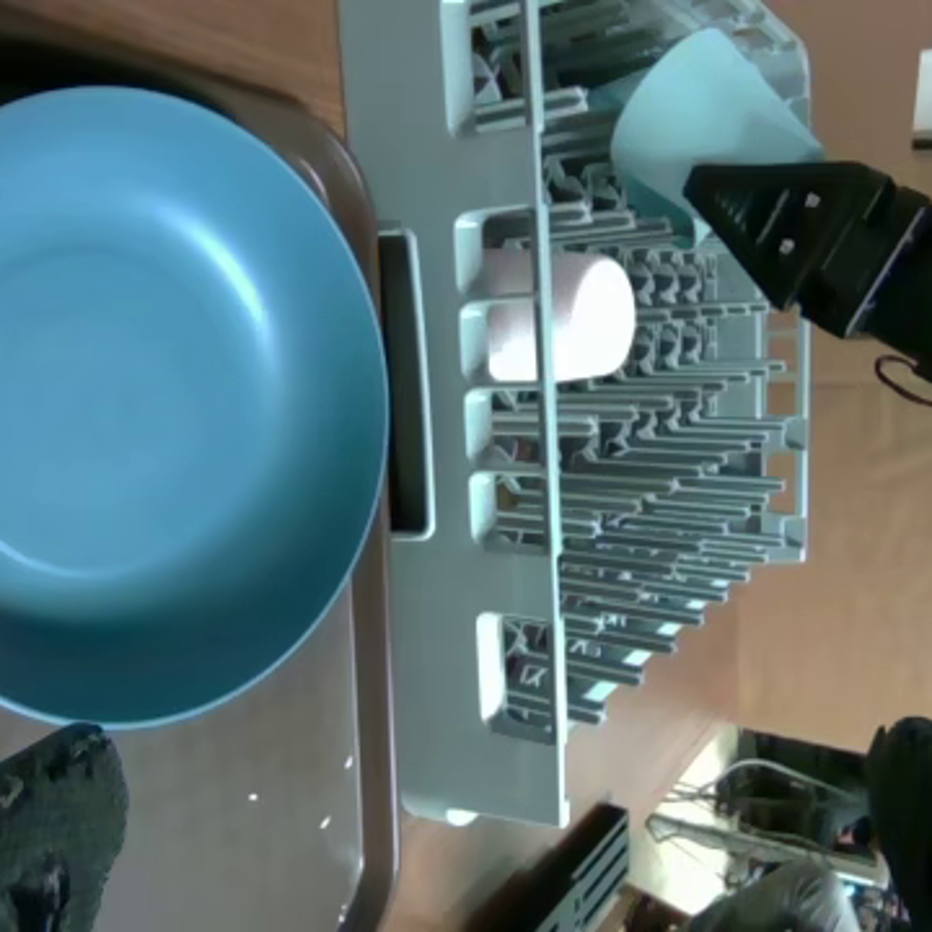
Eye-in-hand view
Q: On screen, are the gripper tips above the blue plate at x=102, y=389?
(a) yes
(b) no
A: (b) no
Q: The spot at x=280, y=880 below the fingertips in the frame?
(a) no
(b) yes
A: (b) yes
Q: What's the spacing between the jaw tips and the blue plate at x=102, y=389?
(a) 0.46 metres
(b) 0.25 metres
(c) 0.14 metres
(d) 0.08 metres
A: (b) 0.25 metres
